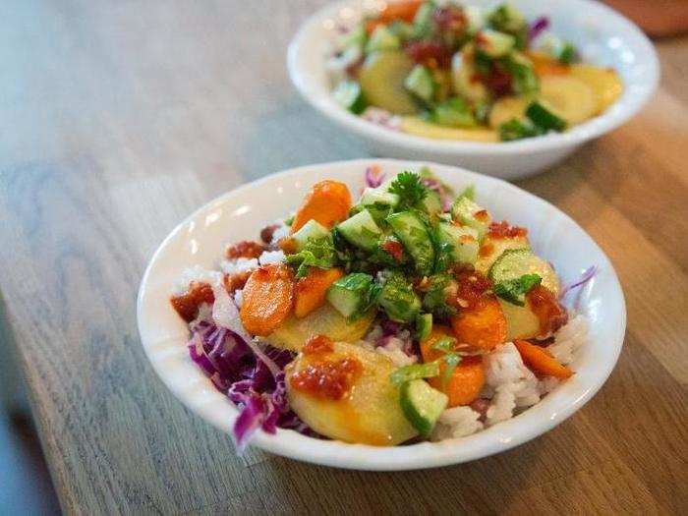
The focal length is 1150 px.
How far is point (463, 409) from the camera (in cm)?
38.5
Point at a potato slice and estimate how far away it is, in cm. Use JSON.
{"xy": [359, 402], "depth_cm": 38.2}
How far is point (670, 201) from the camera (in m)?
0.562
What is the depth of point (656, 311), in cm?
49.2
